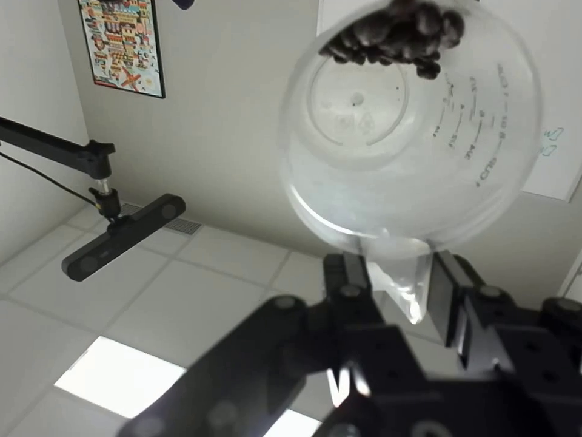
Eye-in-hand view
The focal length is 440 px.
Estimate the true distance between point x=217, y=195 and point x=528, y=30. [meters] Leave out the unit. 1.74
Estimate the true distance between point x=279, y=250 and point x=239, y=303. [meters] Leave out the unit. 0.47
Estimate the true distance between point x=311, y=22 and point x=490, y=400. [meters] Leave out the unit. 1.96
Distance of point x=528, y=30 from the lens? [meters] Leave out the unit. 1.52
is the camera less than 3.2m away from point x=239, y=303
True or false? true
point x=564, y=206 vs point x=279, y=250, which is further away point x=279, y=250
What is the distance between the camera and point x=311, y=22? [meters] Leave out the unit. 1.85
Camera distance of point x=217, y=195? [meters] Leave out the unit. 2.60
